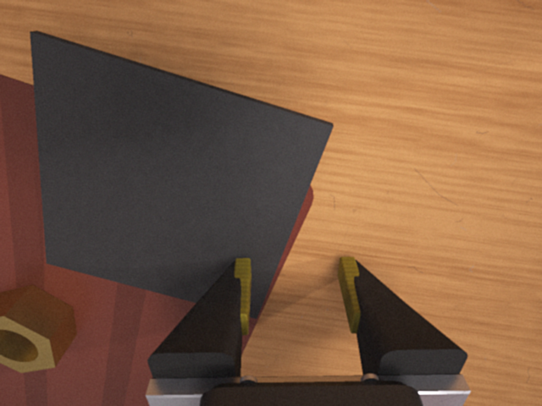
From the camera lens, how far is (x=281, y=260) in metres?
0.157

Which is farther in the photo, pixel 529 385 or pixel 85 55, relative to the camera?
pixel 529 385

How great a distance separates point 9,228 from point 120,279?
5.4cm

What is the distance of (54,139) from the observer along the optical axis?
0.430ft

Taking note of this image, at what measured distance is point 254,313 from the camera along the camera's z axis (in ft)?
0.560

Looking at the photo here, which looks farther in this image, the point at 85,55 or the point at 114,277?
the point at 114,277

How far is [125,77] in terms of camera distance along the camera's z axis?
0.117m

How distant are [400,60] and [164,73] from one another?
0.249 feet

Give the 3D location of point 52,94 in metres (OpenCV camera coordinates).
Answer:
(-0.075, -0.038, 0.122)

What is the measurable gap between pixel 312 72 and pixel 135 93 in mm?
60

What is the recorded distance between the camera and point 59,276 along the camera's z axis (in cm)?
17.4

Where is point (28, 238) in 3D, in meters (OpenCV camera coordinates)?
(-0.111, 0.016, 0.162)

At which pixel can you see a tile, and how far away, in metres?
(164,172), 0.135 metres

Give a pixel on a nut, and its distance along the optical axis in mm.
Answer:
(37,326), 167 mm

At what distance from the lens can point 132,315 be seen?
0.184 meters

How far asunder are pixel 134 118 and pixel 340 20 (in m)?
0.076

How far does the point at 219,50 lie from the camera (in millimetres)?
114

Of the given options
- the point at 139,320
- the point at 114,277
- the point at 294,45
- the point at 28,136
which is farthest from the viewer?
the point at 139,320

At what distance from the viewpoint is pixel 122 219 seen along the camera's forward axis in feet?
0.485
